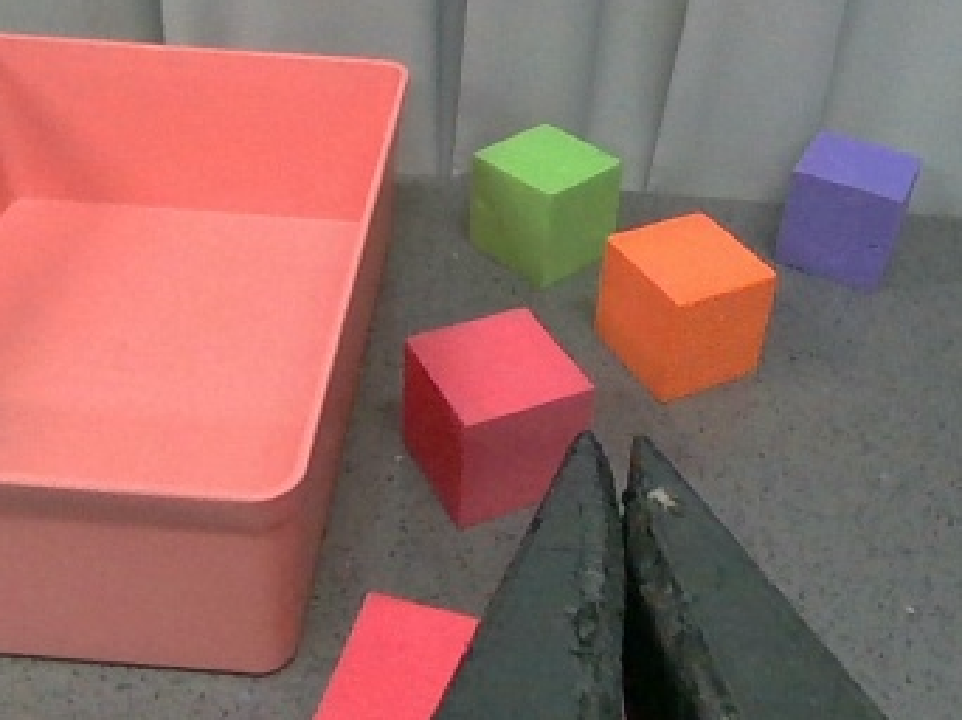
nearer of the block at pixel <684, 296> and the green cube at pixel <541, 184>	The block.
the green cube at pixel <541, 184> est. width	8.4 centimetres.
